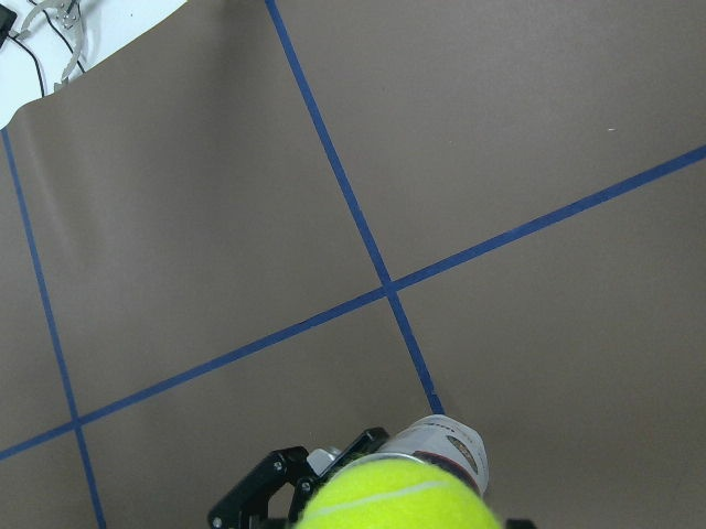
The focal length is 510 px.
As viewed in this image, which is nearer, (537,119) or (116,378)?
(537,119)

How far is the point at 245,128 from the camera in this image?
1.809 ft

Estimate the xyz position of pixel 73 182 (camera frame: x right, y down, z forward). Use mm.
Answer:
(-342, -98, 621)

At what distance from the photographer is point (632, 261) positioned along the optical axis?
42.3 cm

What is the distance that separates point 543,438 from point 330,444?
0.194m

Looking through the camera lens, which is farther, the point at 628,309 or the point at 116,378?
the point at 116,378

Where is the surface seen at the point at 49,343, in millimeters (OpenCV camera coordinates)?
(-366, 97, 611)

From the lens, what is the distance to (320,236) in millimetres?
513

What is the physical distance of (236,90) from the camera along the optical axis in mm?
559

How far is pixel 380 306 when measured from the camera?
1.597ft

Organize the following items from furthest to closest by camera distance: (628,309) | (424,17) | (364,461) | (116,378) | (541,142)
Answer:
1. (116,378)
2. (424,17)
3. (541,142)
4. (628,309)
5. (364,461)

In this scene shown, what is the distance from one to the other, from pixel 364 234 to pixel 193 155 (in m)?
0.222

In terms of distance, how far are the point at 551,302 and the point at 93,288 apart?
501mm

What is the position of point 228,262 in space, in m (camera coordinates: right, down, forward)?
(-0.133, 0.000, 0.543)

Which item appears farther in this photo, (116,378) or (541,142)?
(116,378)

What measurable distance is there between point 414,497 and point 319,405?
1.182 ft

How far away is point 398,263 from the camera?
485 mm

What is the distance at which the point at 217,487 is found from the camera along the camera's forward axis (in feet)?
1.719

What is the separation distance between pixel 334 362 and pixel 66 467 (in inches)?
13.99

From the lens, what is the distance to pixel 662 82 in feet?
1.403

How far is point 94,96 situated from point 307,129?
0.963 ft

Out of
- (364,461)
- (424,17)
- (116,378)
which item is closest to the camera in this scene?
(364,461)

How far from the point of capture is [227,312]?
1.767 feet
